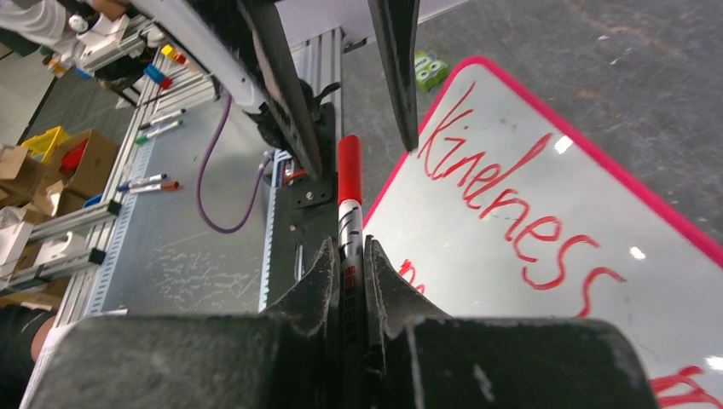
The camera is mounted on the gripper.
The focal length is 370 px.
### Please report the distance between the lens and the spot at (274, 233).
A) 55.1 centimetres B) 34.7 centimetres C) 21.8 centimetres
A) 55.1 centimetres

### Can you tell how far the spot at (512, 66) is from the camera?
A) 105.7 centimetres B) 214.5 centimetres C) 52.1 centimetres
C) 52.1 centimetres

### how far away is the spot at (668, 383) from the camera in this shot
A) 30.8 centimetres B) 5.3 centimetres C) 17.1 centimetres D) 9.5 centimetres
C) 17.1 centimetres

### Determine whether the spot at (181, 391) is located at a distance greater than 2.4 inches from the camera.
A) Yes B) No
B) No

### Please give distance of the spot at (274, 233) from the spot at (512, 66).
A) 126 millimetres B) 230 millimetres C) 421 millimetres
C) 421 millimetres

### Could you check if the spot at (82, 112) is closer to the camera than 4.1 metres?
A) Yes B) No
A) Yes

